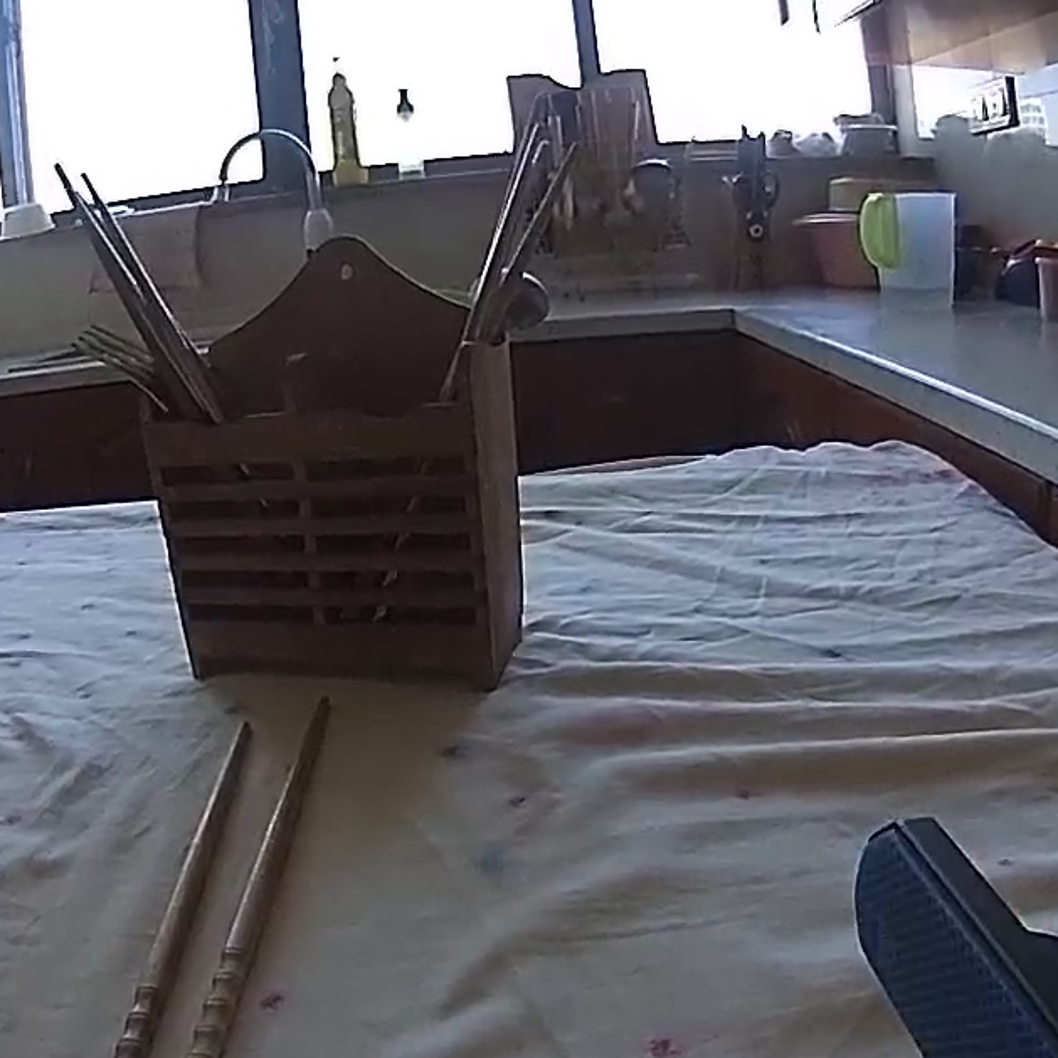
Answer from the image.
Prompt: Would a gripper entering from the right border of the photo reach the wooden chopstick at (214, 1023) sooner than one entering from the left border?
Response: no

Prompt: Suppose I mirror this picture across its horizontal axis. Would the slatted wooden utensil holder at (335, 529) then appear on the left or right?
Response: left

